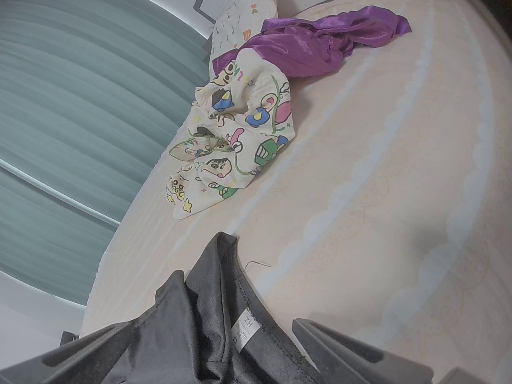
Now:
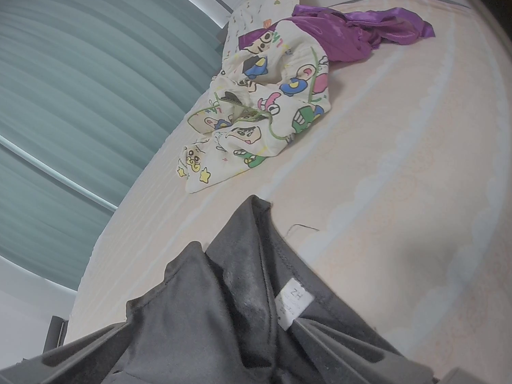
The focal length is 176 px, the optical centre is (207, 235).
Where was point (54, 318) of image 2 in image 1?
[65, 333]
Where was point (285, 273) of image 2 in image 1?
[242, 303]
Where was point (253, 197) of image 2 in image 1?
[221, 233]
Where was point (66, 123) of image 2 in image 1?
[64, 145]
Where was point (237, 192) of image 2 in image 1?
[213, 224]
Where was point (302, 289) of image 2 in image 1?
[252, 318]
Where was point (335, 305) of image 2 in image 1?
[276, 333]
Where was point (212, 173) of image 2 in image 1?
[193, 203]
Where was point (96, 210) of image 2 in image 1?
[99, 226]
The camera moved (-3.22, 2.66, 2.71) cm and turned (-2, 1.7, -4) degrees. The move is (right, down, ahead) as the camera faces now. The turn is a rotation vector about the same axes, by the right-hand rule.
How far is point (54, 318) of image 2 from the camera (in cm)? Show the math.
In image 1: (65, 333)
Lens distortion: too large to triangulate
Estimated depth ≈ 163.7 cm
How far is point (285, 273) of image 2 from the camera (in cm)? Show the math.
In image 1: (242, 303)
Lens distortion: too large to triangulate
Estimated depth ≈ 11.0 cm
